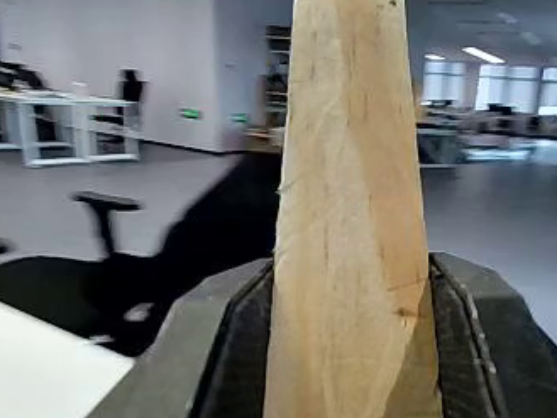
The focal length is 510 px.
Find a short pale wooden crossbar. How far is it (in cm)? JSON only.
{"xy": [352, 154], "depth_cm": 10.6}
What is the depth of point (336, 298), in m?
0.094
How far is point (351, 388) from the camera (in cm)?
8.8
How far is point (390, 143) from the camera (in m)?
0.108
